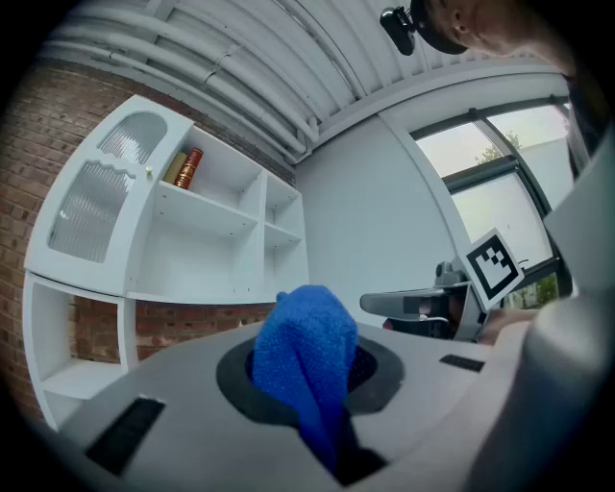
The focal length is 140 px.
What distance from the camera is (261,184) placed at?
0.650 metres

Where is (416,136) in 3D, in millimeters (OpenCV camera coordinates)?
(1022, -1015, 974)

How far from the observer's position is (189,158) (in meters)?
0.440

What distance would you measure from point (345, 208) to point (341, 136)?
83.0 cm

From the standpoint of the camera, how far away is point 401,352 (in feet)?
0.157

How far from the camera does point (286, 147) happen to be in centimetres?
127.4

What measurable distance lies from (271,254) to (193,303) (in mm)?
595

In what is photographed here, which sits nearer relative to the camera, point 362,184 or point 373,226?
point 373,226

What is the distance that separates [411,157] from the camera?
78.4 cm

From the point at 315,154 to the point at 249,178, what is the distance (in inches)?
39.39

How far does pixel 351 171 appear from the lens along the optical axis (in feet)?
3.541

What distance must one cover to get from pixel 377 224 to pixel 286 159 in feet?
3.917

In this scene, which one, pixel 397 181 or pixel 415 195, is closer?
pixel 415 195

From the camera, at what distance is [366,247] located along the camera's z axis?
34.75 inches

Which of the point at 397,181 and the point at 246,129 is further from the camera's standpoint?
the point at 246,129

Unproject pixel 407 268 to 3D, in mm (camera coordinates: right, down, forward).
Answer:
(560, 131, 709)

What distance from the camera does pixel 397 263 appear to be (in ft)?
2.460
